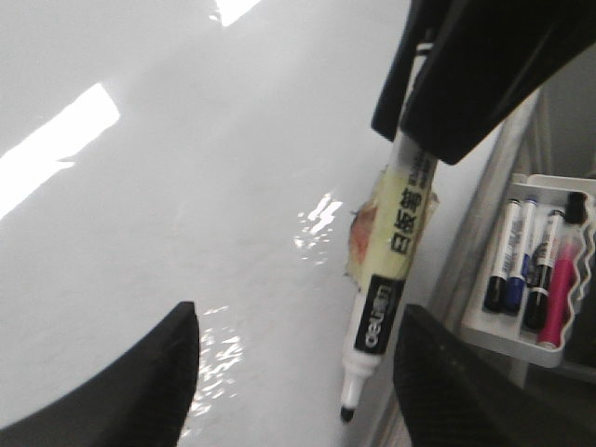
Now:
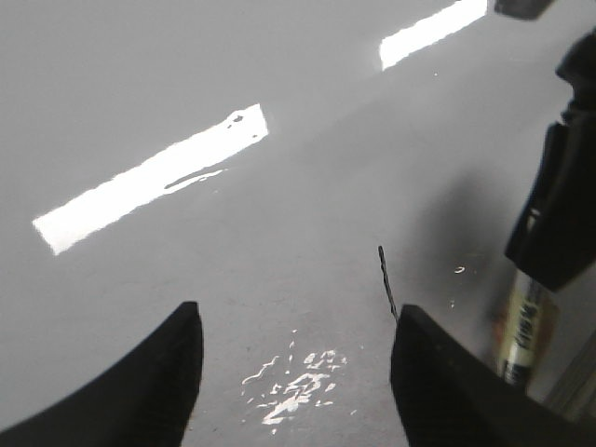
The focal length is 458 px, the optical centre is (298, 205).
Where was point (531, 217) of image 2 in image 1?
moved
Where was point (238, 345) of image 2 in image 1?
out of view
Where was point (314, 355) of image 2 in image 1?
hidden
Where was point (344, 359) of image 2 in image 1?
hidden
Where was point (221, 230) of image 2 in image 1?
out of view
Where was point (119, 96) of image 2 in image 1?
out of view
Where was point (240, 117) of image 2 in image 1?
out of view
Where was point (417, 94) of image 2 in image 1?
[200, 46]
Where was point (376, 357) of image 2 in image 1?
hidden
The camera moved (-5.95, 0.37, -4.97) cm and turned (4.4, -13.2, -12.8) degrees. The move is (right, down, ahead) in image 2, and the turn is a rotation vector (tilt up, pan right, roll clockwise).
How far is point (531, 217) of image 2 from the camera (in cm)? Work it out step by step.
Same point in image 1: it moved, so can't triangulate
Depth by eye ≈ 22.7 cm
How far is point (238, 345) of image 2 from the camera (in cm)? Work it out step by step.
Same point in image 1: out of view, so can't triangulate
Depth by eye ≈ 22.7 cm
